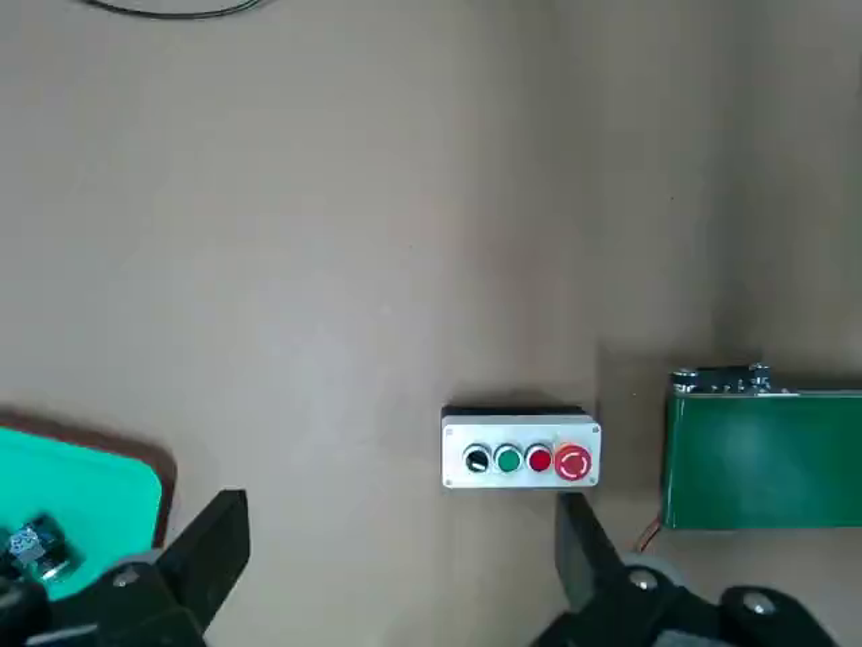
**What lateral correction lines the TCP up with the red button @ x=573, y=461? A rough figure will do.**
148 millimetres right to line up with the red button @ x=573, y=461.

**Along the approach direction, how far must the gripper still advance to reach the green button @ x=507, y=457? A rough figure will do.**
Approx. 383 millimetres.

**how far till the fingertips are even with the red button @ x=573, y=461
A rough figure will do.**
Looks like 378 millimetres.

**What lateral correction lines the TCP up with the green button @ x=507, y=457? A rough figure will do.**
My estimate is 80 millimetres right.

